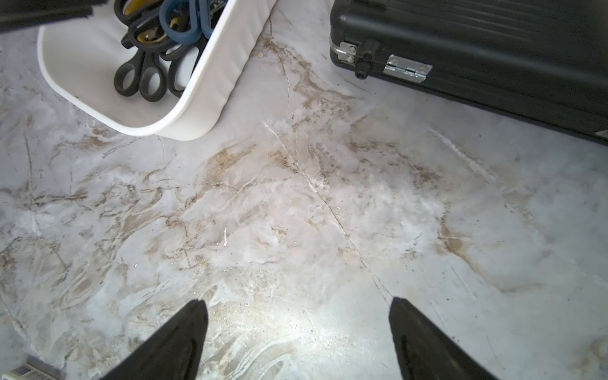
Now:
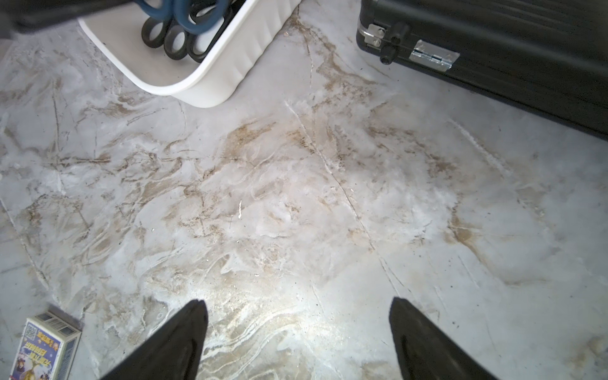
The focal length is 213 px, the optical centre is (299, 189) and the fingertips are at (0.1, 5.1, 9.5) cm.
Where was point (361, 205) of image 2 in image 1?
[349, 222]
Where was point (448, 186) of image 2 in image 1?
[434, 196]
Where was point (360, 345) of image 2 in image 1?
[360, 371]
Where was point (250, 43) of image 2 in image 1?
[228, 65]
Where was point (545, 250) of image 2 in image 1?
[537, 254]
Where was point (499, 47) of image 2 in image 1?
[469, 57]
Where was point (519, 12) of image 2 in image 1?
[485, 23]
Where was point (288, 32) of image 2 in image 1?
[262, 53]
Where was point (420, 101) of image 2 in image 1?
[399, 112]
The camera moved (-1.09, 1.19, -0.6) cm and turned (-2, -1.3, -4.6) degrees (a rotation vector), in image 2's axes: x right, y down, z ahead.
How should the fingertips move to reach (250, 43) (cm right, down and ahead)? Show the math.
In image 1: (228, 65)
Lens distortion: small
With the camera's turn undone = (228, 65) rotated by (2, 1.3, 4.6) degrees = (242, 51)
Disparity in x = 242 - 250 = -8 px, too small to triangulate
Depth: about 19.8 cm
Right of the camera: about -4.6 cm
Down from the camera: about -12.6 cm
Offset = (right, down, depth) - fingertips = (-4.6, -12.6, 19.8) - (0.1, 5.1, 9.5) = (-4.7, -17.7, 10.3) cm
Between the fingers? no
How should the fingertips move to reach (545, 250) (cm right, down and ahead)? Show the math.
In image 1: (537, 254)
Lens distortion: small
With the camera's turn undone = (537, 254) rotated by (2, 1.3, 4.6) degrees = (539, 267)
Disparity in y = 267 - 250 = 17 px
Pixels from centre = 267 - 189 = 78 px
Depth = (focal length * move down - pixels from centre * move ahead) / disparity = (213 * 1.19 - 78 * (-0.6)) / 17 = (253.47 - (-46.8)) / 17 = 300.27 / 17 = 17.7 cm
Right of the camera: about 20.5 cm
Down from the camera: about 4.8 cm
Offset = (right, down, depth) - fingertips = (20.5, 4.8, 17.7) - (0.1, 5.1, 9.5) = (20.4, -0.3, 8.2) cm
Between the fingers? no
